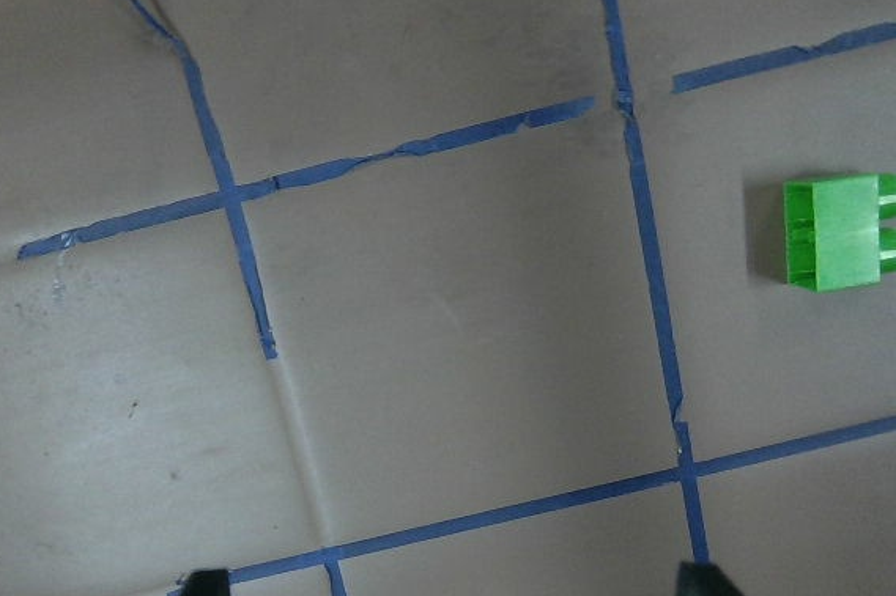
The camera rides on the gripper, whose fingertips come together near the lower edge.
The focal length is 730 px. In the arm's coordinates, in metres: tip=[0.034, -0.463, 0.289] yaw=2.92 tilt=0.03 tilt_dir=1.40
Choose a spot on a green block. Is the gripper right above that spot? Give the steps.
Green block: pixel (838, 244)
Where the gripper would land: (415, 346)
Gap right in the image ≈ 0.239 m
Gap up in the image ≈ 0.059 m
Image right, in the arm's axes = (cos(yaw), sin(yaw)) = (cos(2.92), sin(2.92)) = (-0.976, 0.220)
Image up, in the arm's axes = (-sin(yaw), cos(yaw)) = (-0.220, -0.976)
Move = gap right * image right + gap up * image up = 0.239 * (-0.976, 0.220) + 0.059 * (-0.220, -0.976) = (-0.246, -0.005) m
Goal = tip + move = (0.034, -0.463) + (-0.246, -0.005) = (-0.212, -0.468) m
Distance to move = sqrt((-0.246)^2 + (-0.005)^2) = 0.246 m
Lined up (within 0.02 m)? 0.246 >= 0.02, so no
